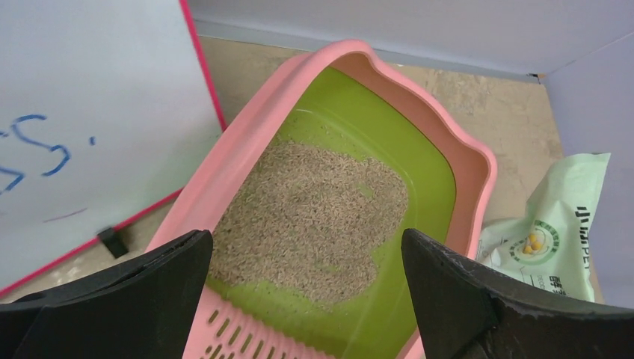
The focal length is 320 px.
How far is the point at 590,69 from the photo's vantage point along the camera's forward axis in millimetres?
662

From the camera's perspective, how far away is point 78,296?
70 mm

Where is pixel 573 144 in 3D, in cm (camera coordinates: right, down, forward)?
(54.4, -8.2, 68.8)

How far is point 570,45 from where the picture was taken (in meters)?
0.618

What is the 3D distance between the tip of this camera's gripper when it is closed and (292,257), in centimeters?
24.4

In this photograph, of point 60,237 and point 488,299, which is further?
point 60,237

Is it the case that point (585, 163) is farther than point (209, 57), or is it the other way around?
point (209, 57)

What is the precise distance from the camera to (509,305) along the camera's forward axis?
66 millimetres

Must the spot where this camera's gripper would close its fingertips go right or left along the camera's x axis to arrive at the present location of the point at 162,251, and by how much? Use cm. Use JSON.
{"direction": "left", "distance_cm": 4.6}

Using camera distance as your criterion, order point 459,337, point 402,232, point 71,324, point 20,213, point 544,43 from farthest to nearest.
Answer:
point 544,43, point 402,232, point 20,213, point 459,337, point 71,324

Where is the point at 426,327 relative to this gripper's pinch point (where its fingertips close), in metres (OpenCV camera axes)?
(0.045, 0.027, -0.034)

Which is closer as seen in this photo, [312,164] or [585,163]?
[585,163]

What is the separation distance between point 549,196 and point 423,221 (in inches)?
6.58

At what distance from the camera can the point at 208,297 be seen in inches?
10.57

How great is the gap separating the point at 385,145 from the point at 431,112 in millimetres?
122

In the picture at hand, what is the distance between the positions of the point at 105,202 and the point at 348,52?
249mm

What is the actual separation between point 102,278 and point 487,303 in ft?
0.321

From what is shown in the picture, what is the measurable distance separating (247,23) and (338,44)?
207mm

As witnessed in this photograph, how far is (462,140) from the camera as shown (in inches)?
13.39

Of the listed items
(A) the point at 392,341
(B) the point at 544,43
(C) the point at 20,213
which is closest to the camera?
(C) the point at 20,213

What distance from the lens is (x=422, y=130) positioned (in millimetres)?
393

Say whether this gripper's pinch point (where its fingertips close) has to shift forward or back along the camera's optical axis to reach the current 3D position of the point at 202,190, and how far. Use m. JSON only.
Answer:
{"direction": "forward", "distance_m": 0.115}

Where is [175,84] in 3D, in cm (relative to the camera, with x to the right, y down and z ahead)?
(-12.1, -8.1, 26.4)

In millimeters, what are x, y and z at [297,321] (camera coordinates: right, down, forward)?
(-27, 160, 368)

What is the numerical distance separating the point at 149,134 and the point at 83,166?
0.176 ft

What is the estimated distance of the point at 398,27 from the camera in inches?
19.22

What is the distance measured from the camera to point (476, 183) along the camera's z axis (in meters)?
0.356
